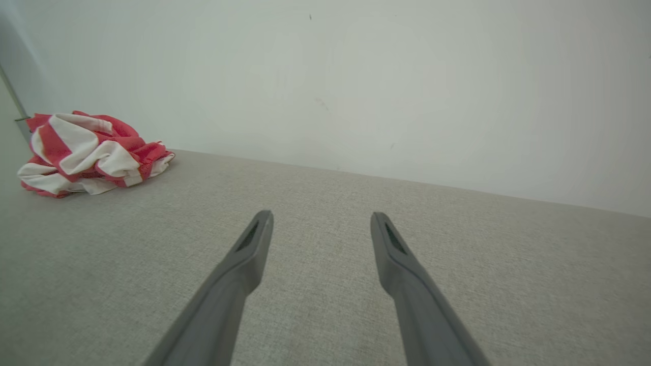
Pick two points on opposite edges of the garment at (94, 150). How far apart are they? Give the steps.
Actual span ≈ 10.5 cm
Edges: (92, 115), (98, 194)
Apparent span = √((98 - 92)² + (194 - 115)²) = 79 px
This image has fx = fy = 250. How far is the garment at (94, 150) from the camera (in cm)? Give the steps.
Depth = focal length × actual span / apparent span = 250 × 10.5 / 79 = 33.2 cm
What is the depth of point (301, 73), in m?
0.514
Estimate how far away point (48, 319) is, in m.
0.184
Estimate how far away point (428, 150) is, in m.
0.503
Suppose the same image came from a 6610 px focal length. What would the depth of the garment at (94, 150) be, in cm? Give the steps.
Depth = focal length × actual span / apparent span = 6610 × 10.5 / 79 = 878.5 cm
